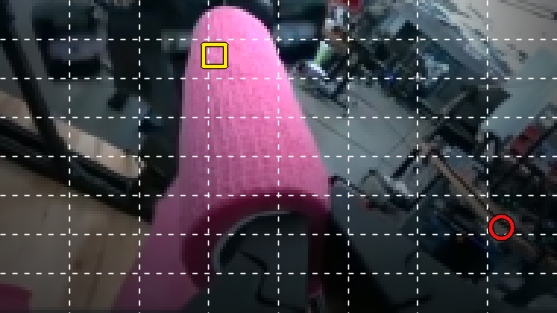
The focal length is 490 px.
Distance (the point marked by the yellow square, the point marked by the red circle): 10.8 ft.
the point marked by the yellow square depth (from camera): 0.5 ft.
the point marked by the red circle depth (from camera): 10.1 ft.
